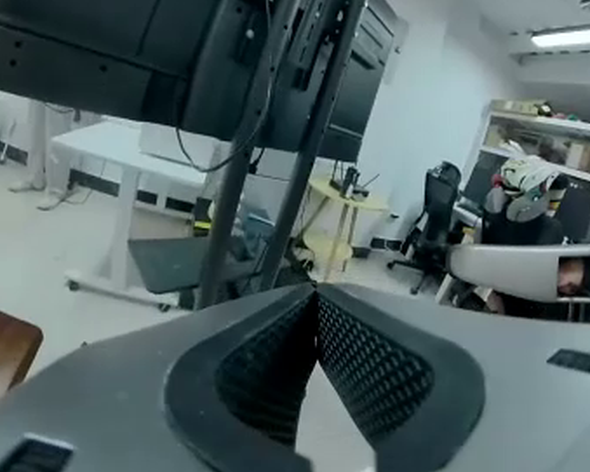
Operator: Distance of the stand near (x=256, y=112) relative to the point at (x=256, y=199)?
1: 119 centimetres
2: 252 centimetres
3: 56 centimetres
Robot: 1
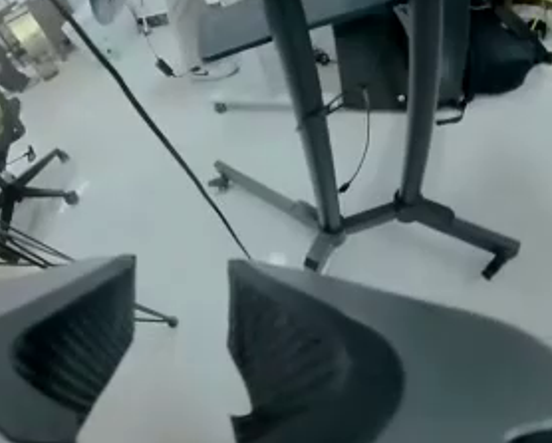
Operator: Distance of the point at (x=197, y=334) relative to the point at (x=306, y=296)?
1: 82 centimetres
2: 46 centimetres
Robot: 1
